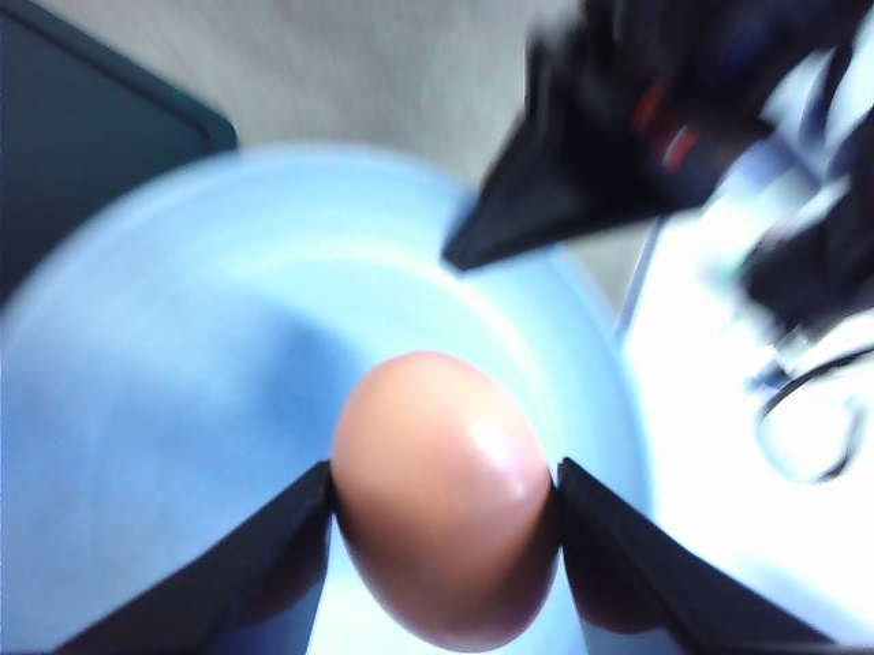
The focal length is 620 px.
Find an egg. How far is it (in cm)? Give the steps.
Position in the image: (441, 470)
Edge pixels: (337, 516), (552, 487)
Size in pixels = √((552 − 337)² + (516 − 487)²) = 217 px
Real size ≈ 4.2 cm
Depth = focal length × real size ÷ size in pixels = 620 × 4.2 ÷ 217 = 12.0 cm
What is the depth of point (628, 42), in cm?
18.0
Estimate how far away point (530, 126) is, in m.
0.205
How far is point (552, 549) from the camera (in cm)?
11.9
